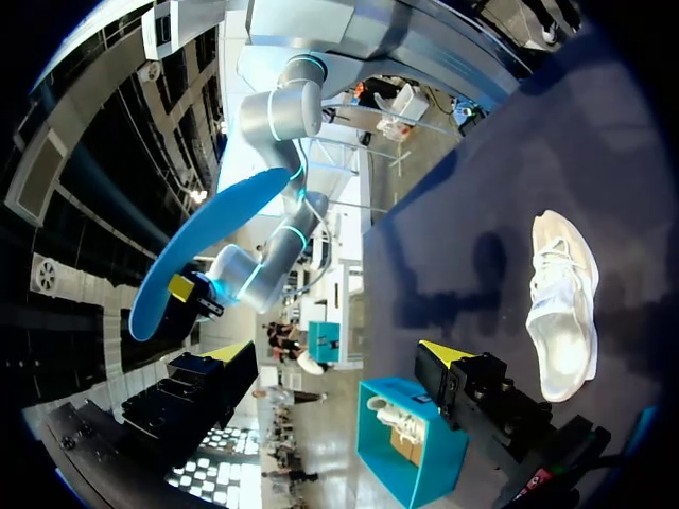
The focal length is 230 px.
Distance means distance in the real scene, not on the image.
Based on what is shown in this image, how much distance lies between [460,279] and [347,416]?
346.4cm

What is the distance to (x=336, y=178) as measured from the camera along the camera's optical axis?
3754mm

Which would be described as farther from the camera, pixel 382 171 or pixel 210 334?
pixel 210 334

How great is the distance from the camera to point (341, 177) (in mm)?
3711

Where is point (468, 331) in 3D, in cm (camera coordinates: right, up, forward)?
(30.0, -16.4, 43.4)

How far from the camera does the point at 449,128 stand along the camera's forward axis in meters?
1.455

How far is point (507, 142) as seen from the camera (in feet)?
1.088

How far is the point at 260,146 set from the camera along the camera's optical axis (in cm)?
42.0

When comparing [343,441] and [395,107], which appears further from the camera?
[343,441]

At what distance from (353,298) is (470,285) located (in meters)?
2.258

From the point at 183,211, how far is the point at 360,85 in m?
5.231

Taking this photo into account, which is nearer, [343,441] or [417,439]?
[417,439]

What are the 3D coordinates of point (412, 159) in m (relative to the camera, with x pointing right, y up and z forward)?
(0.756, 1.017, 2.029)

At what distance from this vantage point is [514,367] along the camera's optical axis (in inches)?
11.41

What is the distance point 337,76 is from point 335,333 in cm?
147.2

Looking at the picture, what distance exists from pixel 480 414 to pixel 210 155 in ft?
22.448

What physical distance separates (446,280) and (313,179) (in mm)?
3642

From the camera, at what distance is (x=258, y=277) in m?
0.422

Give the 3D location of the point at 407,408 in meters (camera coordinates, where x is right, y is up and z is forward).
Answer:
(0.154, -0.326, 0.395)

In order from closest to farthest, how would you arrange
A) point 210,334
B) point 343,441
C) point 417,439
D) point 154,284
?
point 154,284 < point 417,439 < point 343,441 < point 210,334

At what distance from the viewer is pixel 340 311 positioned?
1556 millimetres

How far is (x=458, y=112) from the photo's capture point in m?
0.915

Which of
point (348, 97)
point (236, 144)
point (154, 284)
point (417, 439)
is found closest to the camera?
point (154, 284)
